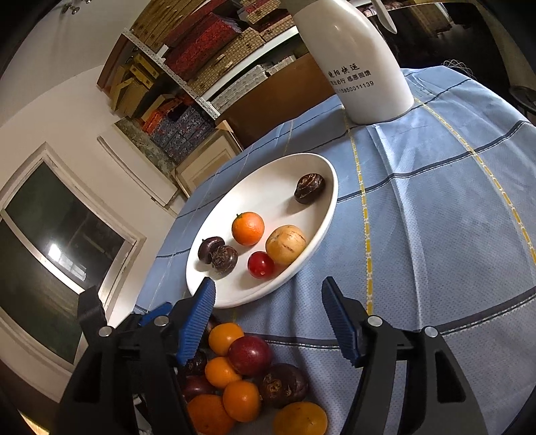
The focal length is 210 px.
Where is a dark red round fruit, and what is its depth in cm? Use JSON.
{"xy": [250, 354], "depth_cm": 14.7}
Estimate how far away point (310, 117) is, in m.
0.479
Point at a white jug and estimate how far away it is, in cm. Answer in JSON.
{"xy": [345, 59], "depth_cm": 21.8}
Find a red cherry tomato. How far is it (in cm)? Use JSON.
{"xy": [261, 266], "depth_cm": 20.9}
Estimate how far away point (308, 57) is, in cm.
77.6
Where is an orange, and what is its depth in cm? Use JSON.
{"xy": [241, 395], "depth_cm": 12.3}
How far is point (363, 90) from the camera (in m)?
0.246
